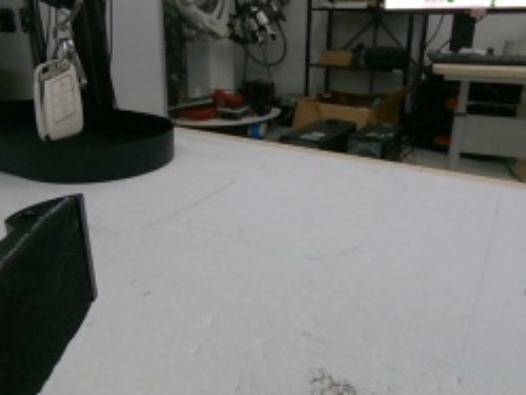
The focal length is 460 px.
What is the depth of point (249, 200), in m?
0.360
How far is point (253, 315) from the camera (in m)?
0.222
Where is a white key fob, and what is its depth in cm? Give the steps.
Location: (56, 81)
Opposite edges: (58, 60), (58, 139)
Size in the image = 139 - 60 = 79 px
True size ≈ 6.7 cm
Distance from the camera = focal length * true size / size in the image = 460 * 6.7 / 79 = 39.0 cm
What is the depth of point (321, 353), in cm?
19.7
